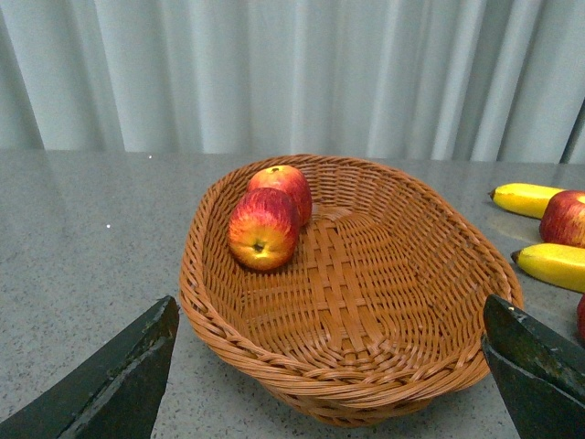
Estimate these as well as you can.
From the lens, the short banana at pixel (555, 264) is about 344 millimeters away.
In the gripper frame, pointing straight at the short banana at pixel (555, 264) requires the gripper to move down.
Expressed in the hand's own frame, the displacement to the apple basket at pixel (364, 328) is 46 millimeters right, 137 millimeters down and 123 millimeters forward.
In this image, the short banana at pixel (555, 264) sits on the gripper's right.
